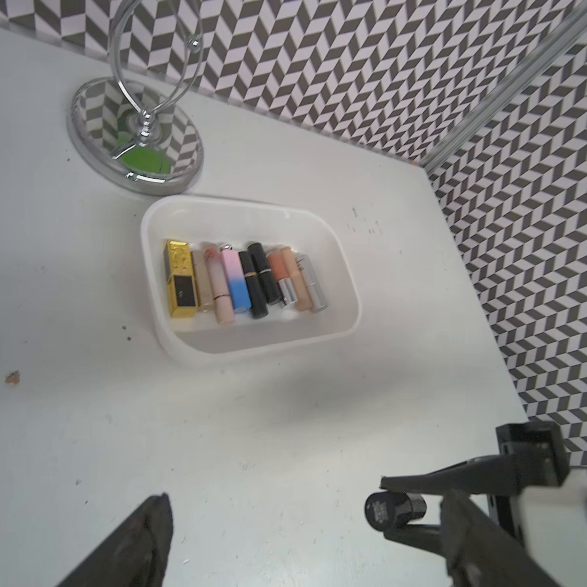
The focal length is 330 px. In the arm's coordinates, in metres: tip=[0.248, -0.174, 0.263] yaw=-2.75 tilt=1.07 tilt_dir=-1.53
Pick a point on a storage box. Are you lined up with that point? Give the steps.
Storage box: pixel (250, 350)
Going straight down, the gripper lands at: (138, 505)
Offset right in the image ≈ 0.083 m
Offset up in the image ≈ 0.139 m
Image right, in the arm's axes = (cos(yaw), sin(yaw)) = (cos(-2.75), sin(-2.75)) = (-0.924, -0.382)
Image up, in the arm's axes = (-sin(yaw), cos(yaw)) = (0.382, -0.924)
Move = offset right × image right + offset up × image up = 0.083 × (-0.924, -0.382) + 0.139 × (0.382, -0.924) = (-0.024, -0.160) m
Goal = tip + move = (0.248, -0.174) + (-0.024, -0.160) = (0.224, -0.334) m
Length of the move = √((-0.024)² + (-0.160)²) = 0.162 m
Lined up (within 0.02 m)? 0.162 ≥ 0.02, so no
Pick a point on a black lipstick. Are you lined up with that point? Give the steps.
Black lipstick: pixel (395, 509)
Going straight down, the gripper lands at: (138, 505)
Offset right in the image ≈ 0.116 m
Offset up in the image ≈ -0.002 m
Image right, in the arm's axes = (cos(yaw), sin(yaw)) = (cos(-2.75), sin(-2.75)) = (-0.924, -0.382)
Image up, in the arm's axes = (-sin(yaw), cos(yaw)) = (0.382, -0.924)
Move = offset right × image right + offset up × image up = 0.116 × (-0.924, -0.382) + (-0.002) × (0.382, -0.924) = (-0.108, -0.042) m
Goal = tip + move = (0.248, -0.174) + (-0.108, -0.042) = (0.140, -0.216) m
Length of the move = √((-0.108)² + (-0.042)²) = 0.116 m
Lined up (within 0.02 m)? 0.116 ≥ 0.02, so no
